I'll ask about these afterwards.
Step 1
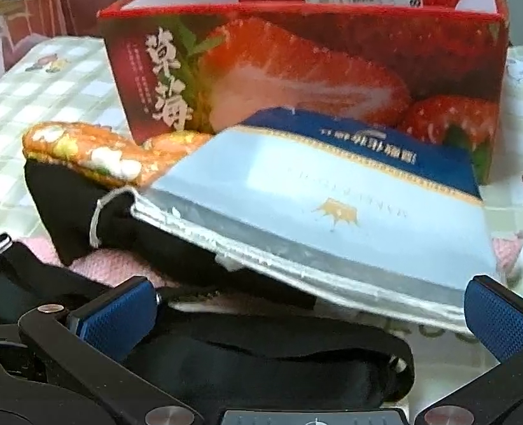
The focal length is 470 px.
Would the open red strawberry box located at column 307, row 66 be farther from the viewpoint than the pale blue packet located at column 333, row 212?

Yes

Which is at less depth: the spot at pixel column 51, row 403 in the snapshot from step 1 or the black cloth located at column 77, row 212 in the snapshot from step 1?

The spot at pixel column 51, row 403 in the snapshot from step 1

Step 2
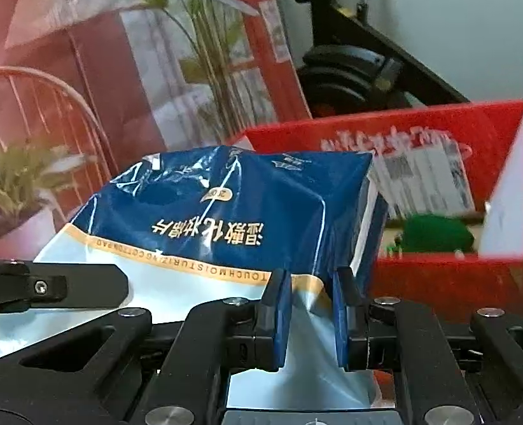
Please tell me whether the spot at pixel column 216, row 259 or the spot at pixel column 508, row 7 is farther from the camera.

The spot at pixel column 508, row 7

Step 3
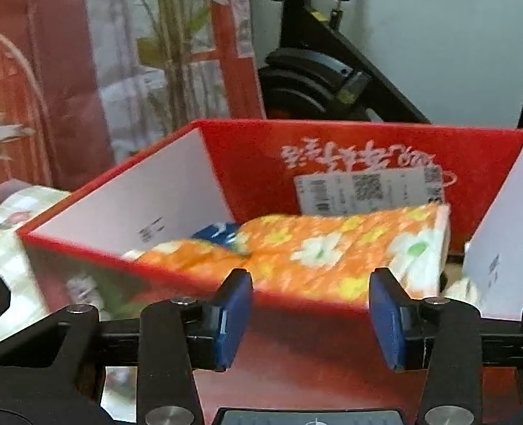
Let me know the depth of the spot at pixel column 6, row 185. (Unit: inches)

26.6 in

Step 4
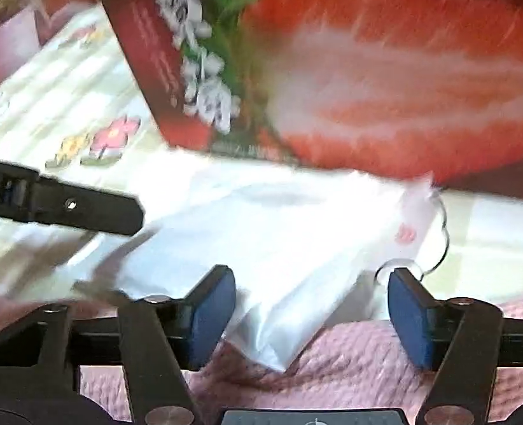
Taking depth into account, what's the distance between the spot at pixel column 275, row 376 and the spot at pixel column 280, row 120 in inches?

5.2 in

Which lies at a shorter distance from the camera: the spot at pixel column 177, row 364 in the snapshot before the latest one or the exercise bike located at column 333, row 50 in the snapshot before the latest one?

The spot at pixel column 177, row 364 in the snapshot before the latest one

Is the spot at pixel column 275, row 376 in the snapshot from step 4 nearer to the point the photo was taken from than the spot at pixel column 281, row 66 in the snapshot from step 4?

Yes

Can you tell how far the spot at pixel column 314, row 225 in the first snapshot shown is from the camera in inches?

8.8 in

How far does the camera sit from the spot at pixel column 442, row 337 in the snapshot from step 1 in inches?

9.2 in

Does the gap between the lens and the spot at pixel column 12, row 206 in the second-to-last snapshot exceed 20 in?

Yes

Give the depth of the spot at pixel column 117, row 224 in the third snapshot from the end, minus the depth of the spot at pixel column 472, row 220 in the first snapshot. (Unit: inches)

-1.6 in

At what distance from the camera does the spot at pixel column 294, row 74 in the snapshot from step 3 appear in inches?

42.9 in

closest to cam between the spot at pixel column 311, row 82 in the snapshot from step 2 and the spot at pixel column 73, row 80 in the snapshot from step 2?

The spot at pixel column 73, row 80 in the snapshot from step 2

